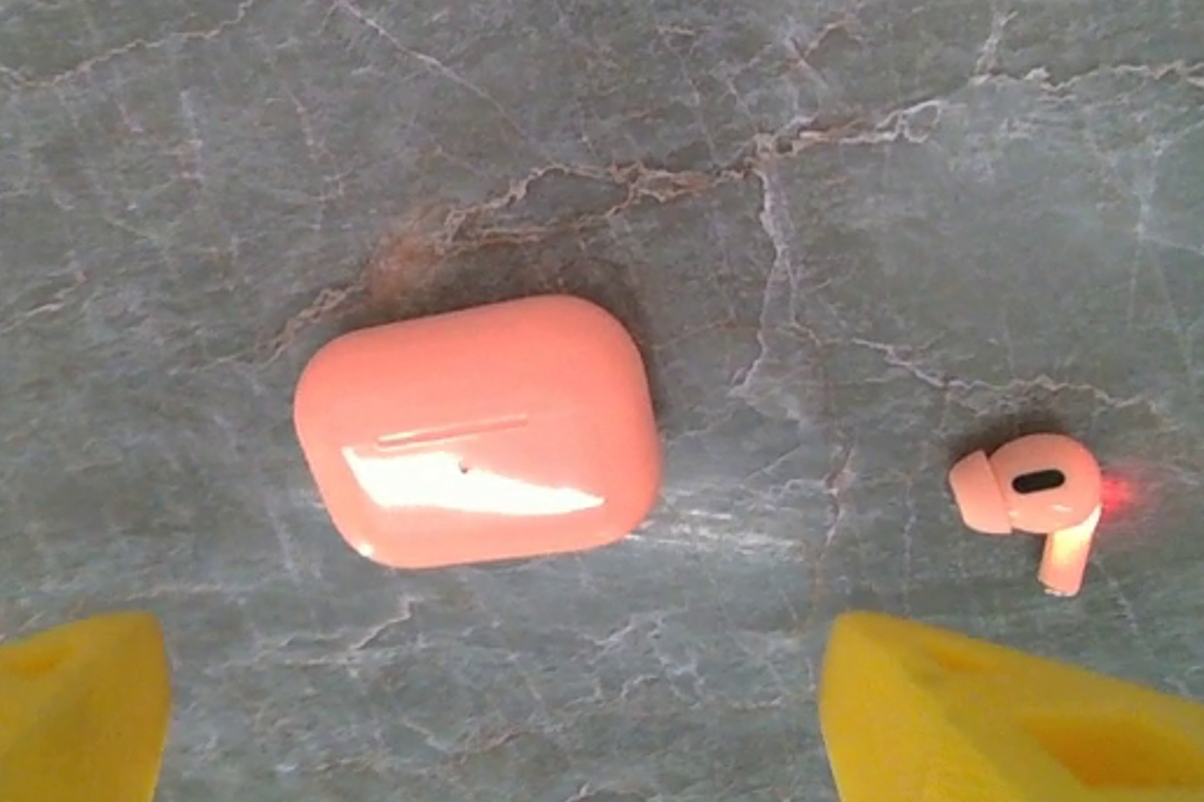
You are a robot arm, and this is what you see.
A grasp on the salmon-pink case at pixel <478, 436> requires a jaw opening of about 0.06 m.
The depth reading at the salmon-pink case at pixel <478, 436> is 0.15 m.
